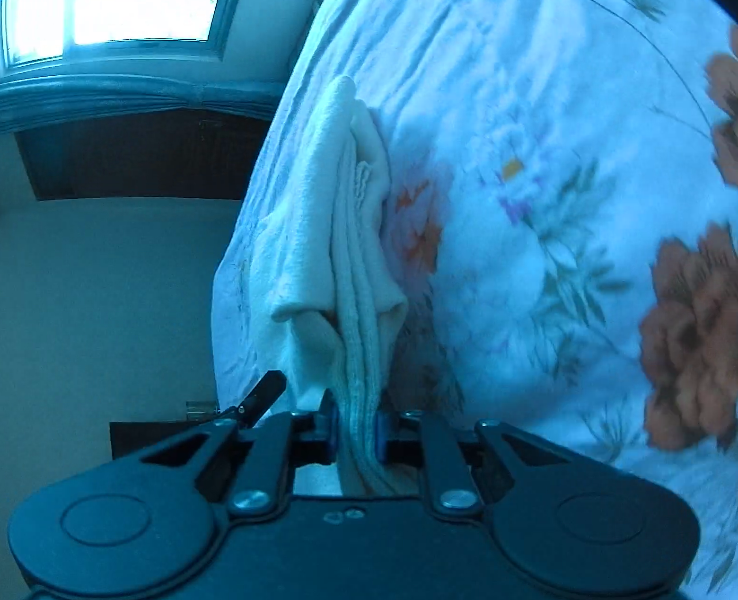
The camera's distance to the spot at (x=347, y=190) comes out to 147 millimeters.
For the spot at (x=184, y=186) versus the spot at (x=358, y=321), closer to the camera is the spot at (x=358, y=321).
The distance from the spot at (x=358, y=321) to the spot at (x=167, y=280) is 2500 millimeters.
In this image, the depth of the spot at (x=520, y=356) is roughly 126 millimeters.
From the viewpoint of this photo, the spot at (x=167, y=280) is 2196 millimeters away.
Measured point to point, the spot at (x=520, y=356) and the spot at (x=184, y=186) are 2729 millimeters apart.
